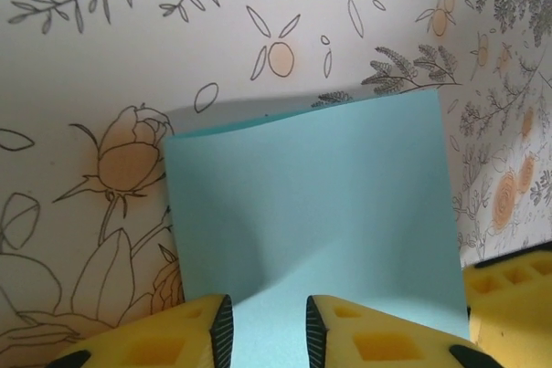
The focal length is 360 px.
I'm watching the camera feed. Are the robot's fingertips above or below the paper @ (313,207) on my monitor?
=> below
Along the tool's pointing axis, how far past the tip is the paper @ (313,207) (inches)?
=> 1.0
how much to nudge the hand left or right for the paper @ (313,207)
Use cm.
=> right: 1.4
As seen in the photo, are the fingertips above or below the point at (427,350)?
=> above
